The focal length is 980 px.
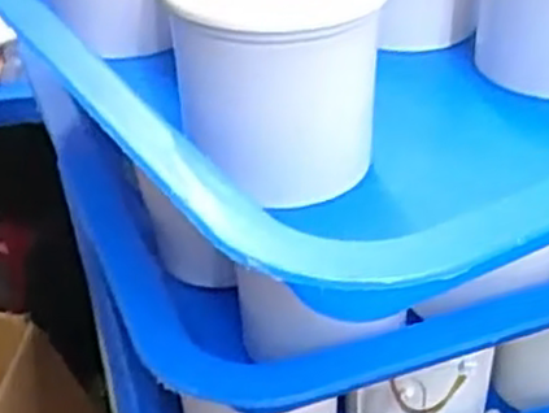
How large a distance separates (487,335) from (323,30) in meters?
0.097

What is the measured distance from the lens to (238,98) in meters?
0.254

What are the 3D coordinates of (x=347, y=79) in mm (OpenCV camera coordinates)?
(18, -32, 246)

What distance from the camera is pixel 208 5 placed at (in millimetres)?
233

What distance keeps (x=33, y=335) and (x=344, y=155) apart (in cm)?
66.2

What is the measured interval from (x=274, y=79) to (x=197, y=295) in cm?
11.6

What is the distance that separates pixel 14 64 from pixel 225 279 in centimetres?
25.2

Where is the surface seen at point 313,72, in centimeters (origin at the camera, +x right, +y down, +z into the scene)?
(1.0, -3.3, 24.1)

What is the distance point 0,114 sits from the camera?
536 mm

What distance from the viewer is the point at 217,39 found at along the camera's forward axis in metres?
0.231

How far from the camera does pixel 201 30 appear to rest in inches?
9.07

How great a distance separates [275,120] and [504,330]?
0.280 feet

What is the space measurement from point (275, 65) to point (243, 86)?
0.046ft

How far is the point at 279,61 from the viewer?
0.237 metres

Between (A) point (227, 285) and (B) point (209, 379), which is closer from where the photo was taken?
(B) point (209, 379)

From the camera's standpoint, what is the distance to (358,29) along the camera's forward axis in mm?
236

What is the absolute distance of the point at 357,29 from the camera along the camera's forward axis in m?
0.235

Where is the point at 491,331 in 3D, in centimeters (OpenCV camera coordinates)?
(6.0, 3.5, 26.6)

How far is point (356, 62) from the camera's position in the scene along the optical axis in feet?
0.798
